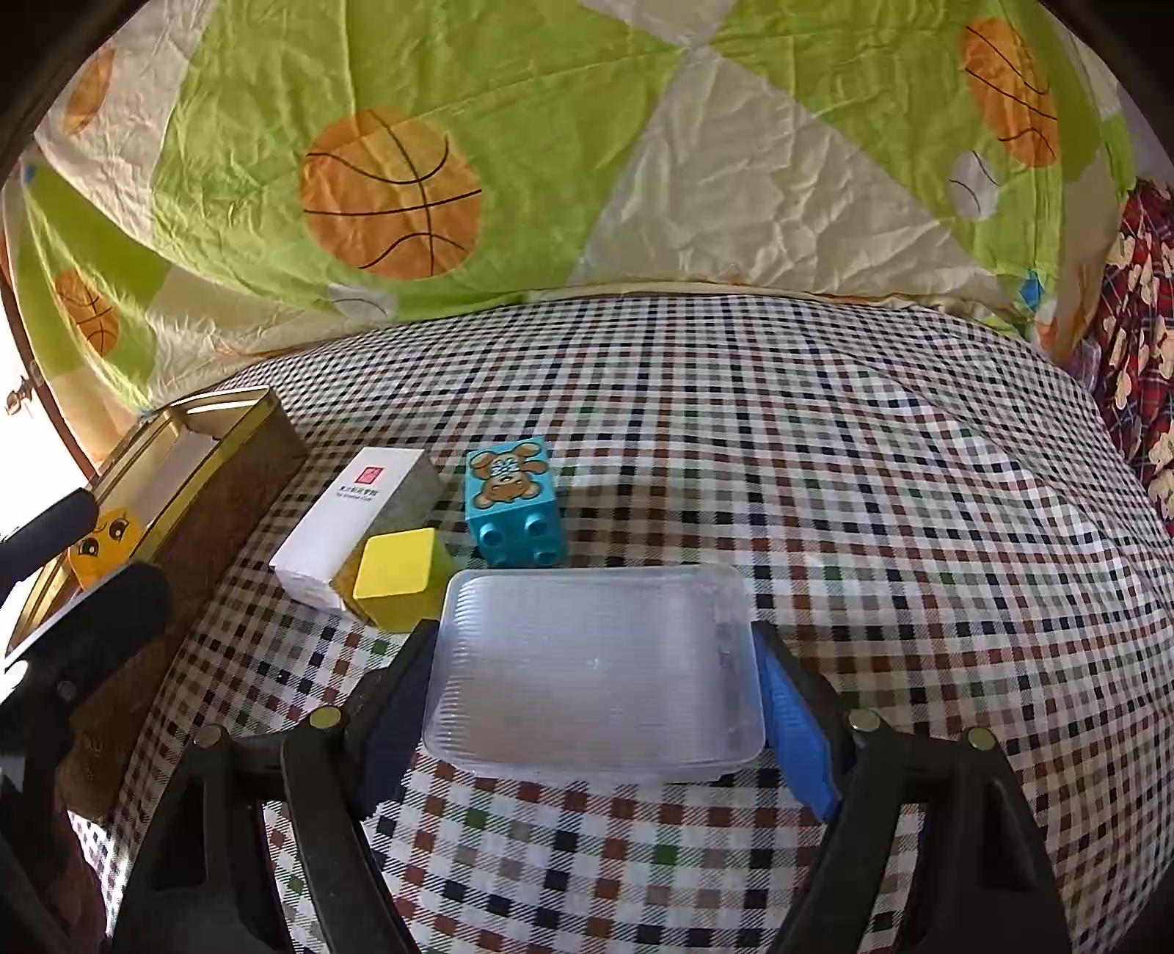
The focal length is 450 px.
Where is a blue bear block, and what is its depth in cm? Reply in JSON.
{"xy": [511, 508], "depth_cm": 14.9}
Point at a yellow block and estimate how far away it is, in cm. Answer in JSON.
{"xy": [405, 571], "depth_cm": 14.3}
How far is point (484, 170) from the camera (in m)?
0.251
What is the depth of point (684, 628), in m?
0.105
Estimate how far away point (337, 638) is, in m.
0.153
